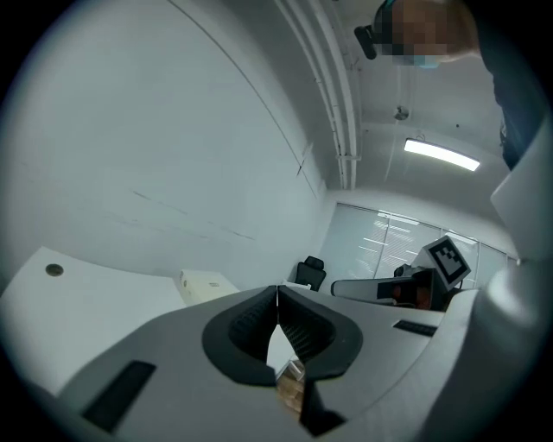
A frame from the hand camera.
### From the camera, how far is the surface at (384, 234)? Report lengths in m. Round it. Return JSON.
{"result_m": 1.9}

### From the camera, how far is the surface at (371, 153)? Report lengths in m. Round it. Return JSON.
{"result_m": 2.1}

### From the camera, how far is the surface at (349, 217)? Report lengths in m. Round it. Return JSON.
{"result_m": 2.3}

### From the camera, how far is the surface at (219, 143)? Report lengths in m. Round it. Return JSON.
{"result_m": 0.7}

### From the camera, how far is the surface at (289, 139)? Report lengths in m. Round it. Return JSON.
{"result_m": 1.3}

